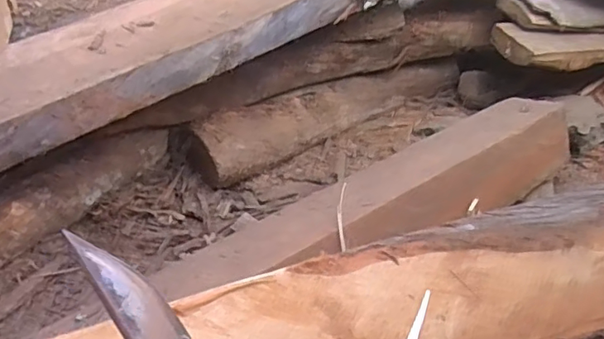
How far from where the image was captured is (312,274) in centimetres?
80.6

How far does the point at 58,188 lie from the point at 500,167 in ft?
3.570

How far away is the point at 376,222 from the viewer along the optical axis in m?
1.215

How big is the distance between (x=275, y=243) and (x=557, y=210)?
1.770ft

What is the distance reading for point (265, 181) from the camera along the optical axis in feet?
5.211

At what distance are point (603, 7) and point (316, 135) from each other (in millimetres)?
963

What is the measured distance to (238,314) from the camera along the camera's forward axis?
0.745 m

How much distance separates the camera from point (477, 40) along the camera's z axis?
194.3 cm

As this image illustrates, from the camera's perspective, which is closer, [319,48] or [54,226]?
[54,226]

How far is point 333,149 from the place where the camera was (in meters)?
1.714

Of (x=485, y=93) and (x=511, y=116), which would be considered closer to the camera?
(x=511, y=116)

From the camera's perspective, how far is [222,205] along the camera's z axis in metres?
1.501

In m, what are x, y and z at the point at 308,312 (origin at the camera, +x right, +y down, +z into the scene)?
(0.009, 0.197, 0.775)

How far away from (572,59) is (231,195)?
1056 mm

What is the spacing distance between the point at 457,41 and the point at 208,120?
0.919 metres

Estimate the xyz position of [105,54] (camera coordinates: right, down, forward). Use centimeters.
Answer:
(-41.6, -24.3, 119.1)

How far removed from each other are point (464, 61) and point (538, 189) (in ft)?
2.541

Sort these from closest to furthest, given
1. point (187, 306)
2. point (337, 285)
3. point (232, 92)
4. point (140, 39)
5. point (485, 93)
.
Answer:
point (187, 306) → point (337, 285) → point (140, 39) → point (232, 92) → point (485, 93)

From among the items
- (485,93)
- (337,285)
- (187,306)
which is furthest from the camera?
(485,93)

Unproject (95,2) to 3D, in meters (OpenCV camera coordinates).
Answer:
(-0.602, -0.486, 1.640)

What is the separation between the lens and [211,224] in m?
1.434

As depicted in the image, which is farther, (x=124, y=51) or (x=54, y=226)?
(x=54, y=226)

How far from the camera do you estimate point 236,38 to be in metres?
1.256
